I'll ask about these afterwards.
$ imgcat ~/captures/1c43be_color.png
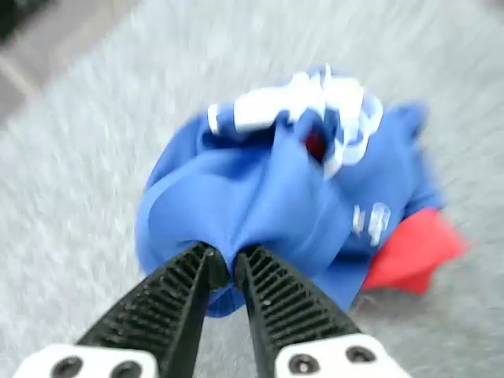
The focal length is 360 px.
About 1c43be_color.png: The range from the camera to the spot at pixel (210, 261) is twelve centimetres.
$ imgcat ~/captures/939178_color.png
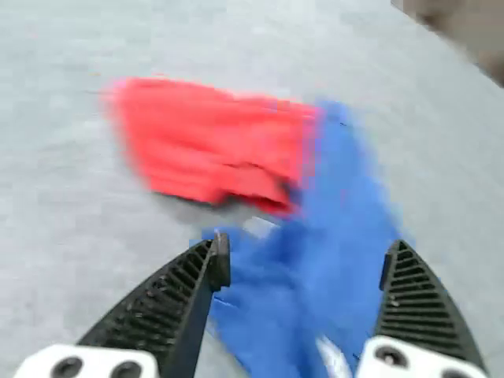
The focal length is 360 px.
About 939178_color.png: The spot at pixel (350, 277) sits twenty-nine centimetres from the camera.
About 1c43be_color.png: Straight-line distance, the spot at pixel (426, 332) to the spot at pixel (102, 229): twenty-eight centimetres.
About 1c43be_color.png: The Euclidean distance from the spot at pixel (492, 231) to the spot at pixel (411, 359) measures twelve centimetres.
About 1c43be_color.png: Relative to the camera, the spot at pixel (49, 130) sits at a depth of thirty-five centimetres.
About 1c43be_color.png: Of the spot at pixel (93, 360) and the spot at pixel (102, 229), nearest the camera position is the spot at pixel (93, 360).
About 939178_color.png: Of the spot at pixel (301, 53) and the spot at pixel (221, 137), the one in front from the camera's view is the spot at pixel (221, 137).
